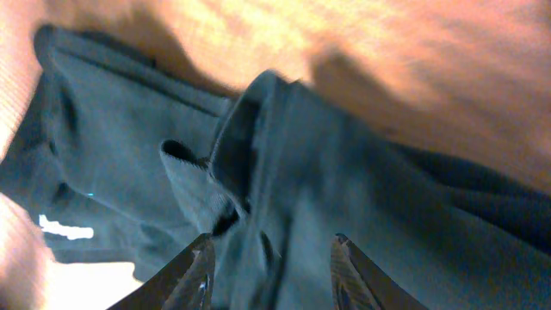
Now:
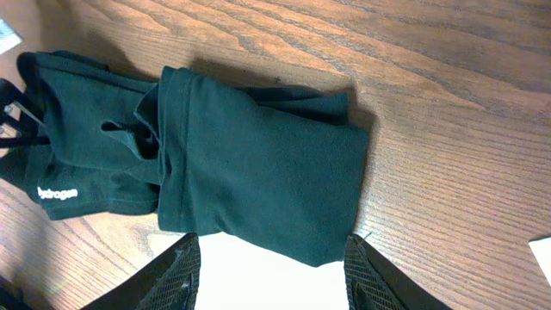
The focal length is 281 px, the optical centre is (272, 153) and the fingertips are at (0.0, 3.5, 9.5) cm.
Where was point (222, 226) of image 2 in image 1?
out of view
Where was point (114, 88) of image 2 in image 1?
[162, 97]
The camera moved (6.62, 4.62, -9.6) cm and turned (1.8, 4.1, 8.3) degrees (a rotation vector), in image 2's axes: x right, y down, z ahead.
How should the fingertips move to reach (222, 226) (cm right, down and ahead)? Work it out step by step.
Match in image 1: out of view, so can't triangulate
Depth ≈ 25.6 cm
Right of the camera = (x − centre x) × depth ÷ focal length = (222 − 272) × 25.6 ÷ 281 = -4.6 cm
Down from the camera = (y − centre y) × depth ÷ focal length = (226 − 153) × 25.6 ÷ 281 = 6.7 cm
From the fingertips = (right, down, depth) − fingertips = (-4.6, 6.7, 25.6) − (0.0, 3.5, 9.5) = (-4.6, 3.2, 16.1) cm
Between the fingers? no
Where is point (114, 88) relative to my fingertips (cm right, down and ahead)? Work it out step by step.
Match in image 1: (162, 97)
Lens distortion: small
With the camera's turn undone = (162, 97) rotated by (-1.8, -4.1, -8.3) degrees = (132, 123)
Shift in y = 123 − 88 = 35 px
Pixels from centre = 123 − 153 = -30 px
Depth = (focal length × move down − pixels from centre × move ahead) ÷ shift = (281 × 4.62 − (-30) × (-9.6)) ÷ 35 = (1298.22 − 288) ÷ 35 = 1010.22 ÷ 35 = 28.9 cm
Right of the camera ≈ -16.4 cm
Down from the camera ≈ -6.8 cm
From the fingertips = (right, down, depth) − fingertips = (-16.4, -6.8, 28.9) − (0.0, 3.5, 9.5) = (-16.4, -10.3, 19.4) cm
Between the fingers? no
